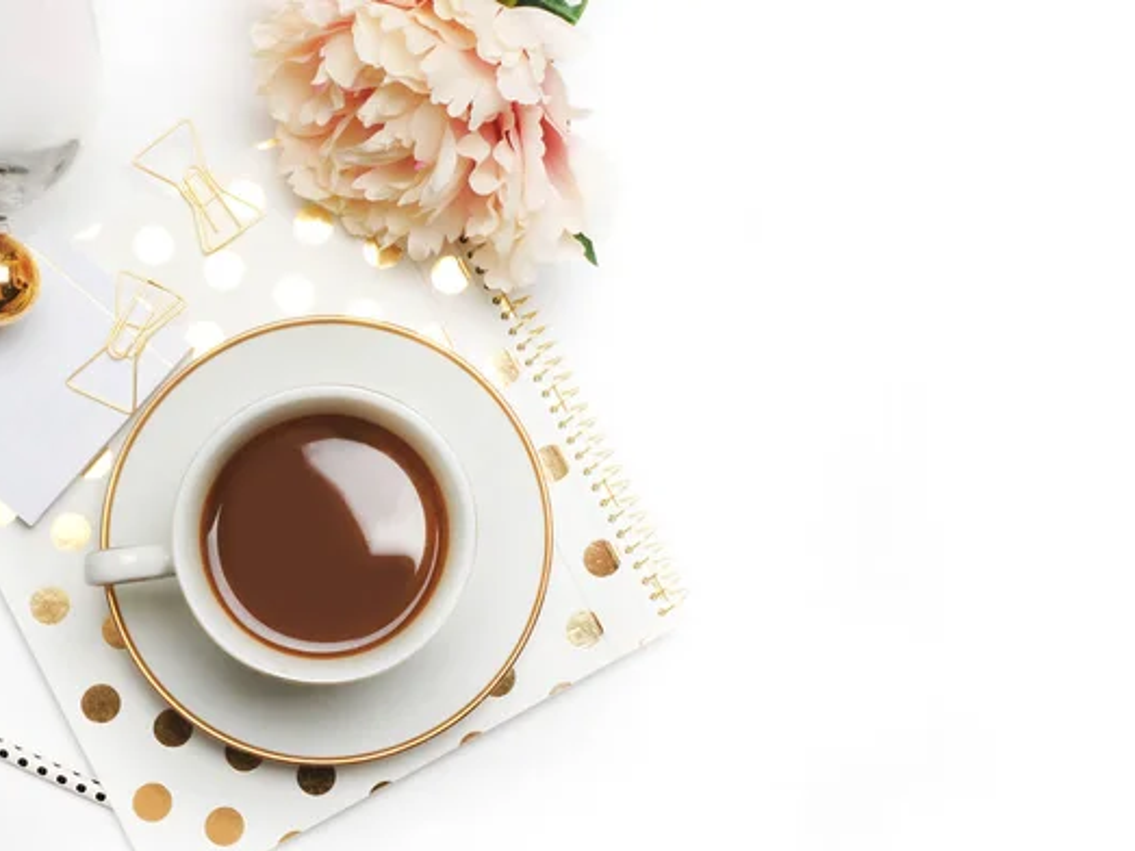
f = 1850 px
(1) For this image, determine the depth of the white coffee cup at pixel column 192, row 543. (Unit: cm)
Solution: 58.2 cm
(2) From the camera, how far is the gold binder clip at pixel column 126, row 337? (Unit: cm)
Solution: 63.6 cm
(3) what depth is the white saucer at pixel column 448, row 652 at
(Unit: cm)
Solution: 62.2 cm
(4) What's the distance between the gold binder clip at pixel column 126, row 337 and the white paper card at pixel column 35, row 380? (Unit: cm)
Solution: 3.4 cm
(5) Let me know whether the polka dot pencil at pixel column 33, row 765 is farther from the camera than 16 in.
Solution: yes
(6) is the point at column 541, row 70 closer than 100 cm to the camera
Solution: yes
